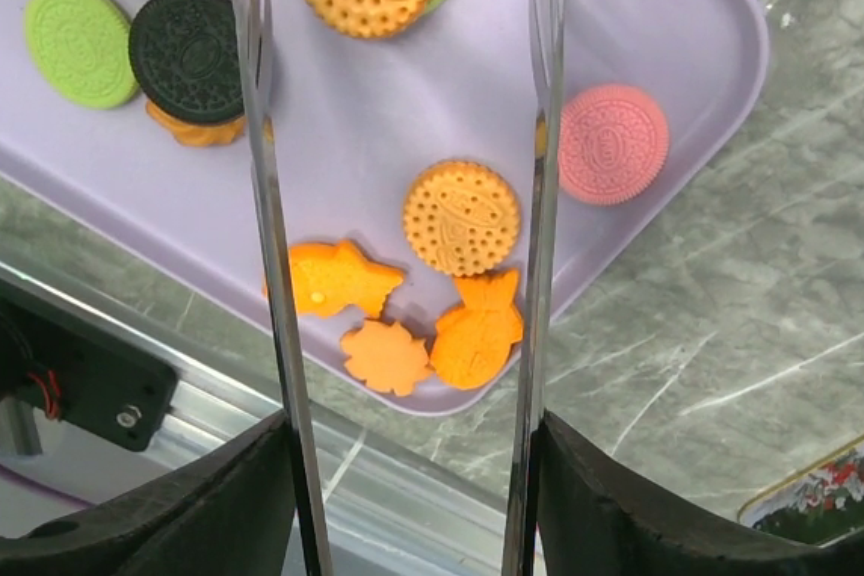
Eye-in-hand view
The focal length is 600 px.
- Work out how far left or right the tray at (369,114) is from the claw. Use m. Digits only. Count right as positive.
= -0.022
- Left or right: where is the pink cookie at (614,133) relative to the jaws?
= right
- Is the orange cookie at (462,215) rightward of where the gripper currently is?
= Yes
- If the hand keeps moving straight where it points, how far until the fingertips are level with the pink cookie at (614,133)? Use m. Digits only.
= 0.122
